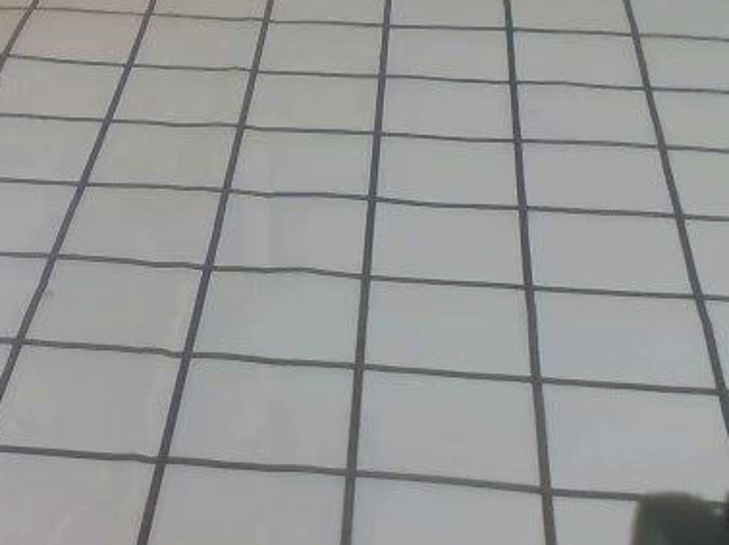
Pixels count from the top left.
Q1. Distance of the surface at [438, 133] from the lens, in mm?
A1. 407

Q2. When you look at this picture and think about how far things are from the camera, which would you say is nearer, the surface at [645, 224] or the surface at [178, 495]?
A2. surface at [178, 495]

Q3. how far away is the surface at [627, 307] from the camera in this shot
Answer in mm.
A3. 339

